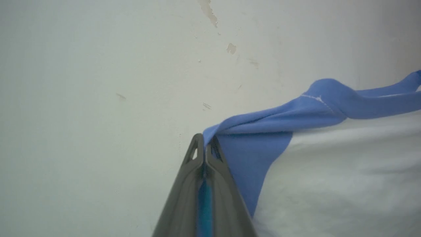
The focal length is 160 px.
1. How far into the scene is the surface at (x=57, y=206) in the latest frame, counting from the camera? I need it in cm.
25 centimetres
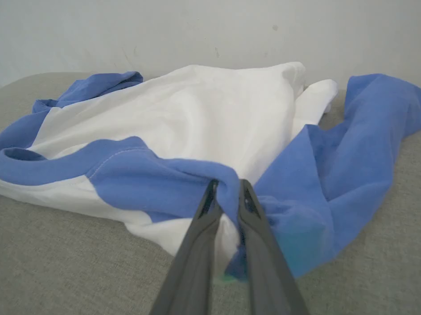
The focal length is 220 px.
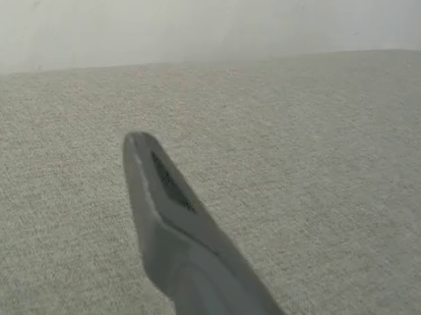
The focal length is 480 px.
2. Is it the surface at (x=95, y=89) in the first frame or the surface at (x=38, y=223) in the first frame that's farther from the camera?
The surface at (x=38, y=223) in the first frame
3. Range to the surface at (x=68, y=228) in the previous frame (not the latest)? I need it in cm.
21 centimetres
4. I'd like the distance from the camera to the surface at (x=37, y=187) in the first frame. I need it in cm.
25 centimetres
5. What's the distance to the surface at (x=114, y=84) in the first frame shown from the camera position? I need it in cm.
21 centimetres
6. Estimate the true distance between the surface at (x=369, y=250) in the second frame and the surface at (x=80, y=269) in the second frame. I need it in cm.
21 centimetres
